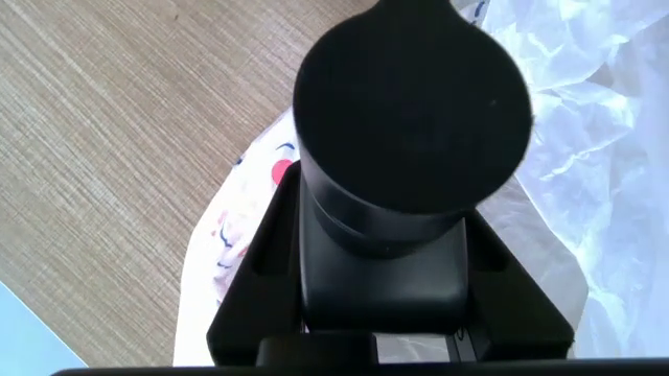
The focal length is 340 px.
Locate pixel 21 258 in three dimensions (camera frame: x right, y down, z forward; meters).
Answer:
(-0.201, 0.046, 0.216)

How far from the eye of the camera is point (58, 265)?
216 millimetres

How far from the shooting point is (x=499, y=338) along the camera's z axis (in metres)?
0.067

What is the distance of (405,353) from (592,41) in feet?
0.634

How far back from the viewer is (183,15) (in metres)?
0.219

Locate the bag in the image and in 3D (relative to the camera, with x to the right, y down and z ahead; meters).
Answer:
(585, 124), at (0.125, -0.031, 0.168)

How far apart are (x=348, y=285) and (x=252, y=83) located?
178mm

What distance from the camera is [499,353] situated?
67mm

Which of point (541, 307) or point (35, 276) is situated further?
point (35, 276)

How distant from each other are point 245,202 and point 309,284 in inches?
3.11

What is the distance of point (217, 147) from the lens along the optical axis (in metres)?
0.216

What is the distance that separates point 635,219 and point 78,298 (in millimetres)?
318

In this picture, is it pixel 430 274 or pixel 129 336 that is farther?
pixel 129 336

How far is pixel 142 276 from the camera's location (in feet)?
0.705

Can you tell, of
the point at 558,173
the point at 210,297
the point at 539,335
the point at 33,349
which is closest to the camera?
the point at 539,335

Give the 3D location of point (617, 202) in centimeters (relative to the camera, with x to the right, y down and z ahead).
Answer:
(14.1, 0.8, 16.9)

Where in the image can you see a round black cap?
(411,94)

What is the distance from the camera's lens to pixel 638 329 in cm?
16.5

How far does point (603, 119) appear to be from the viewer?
0.164m
